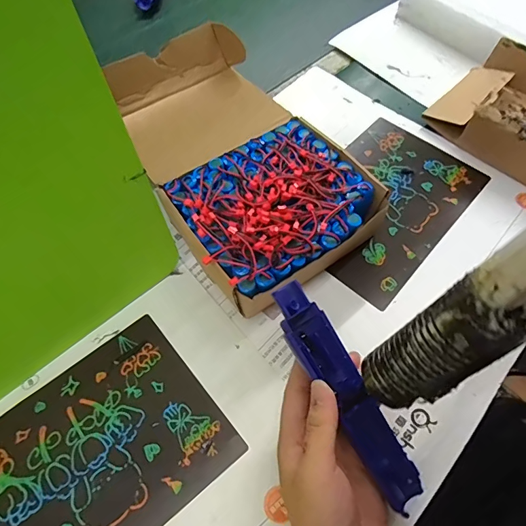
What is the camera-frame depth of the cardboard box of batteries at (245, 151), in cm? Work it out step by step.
Edges: (166, 44), (324, 271)
True span across the view ~ 28.0 cm
Apparent span = sqrt((324 - 166)**2 + (271 - 44)**2) = 277 px
Focal length ~ 420 px
Distance = focal length * true span / apparent span = 420 * 28.0 / 277 = 42.5 cm
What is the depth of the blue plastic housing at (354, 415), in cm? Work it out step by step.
Edges: (274, 291), (408, 514)
True span across the view ~ 18.3 cm
Apparent span = sqrt((408 - 274)**2 + (514 - 291)**2) = 260 px
Distance = focal length * true span / apparent span = 420 * 18.3 / 260 = 29.6 cm
